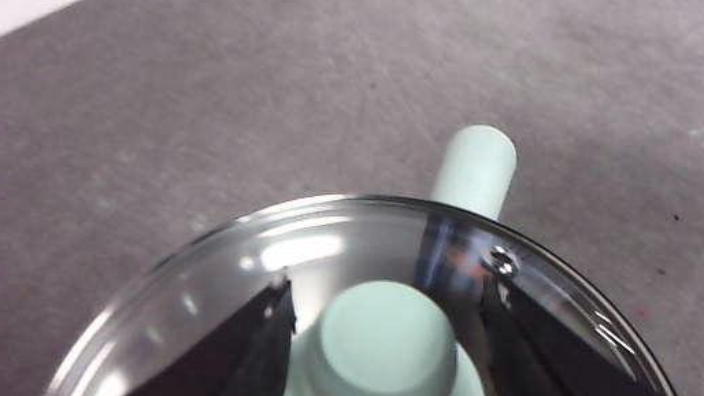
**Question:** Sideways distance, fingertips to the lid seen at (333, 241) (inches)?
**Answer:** 0.7 inches left, more or less.

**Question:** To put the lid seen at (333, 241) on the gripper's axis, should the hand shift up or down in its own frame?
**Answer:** Go down.

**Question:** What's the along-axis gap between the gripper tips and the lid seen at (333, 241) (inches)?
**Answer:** About 2.5 inches along the axis.

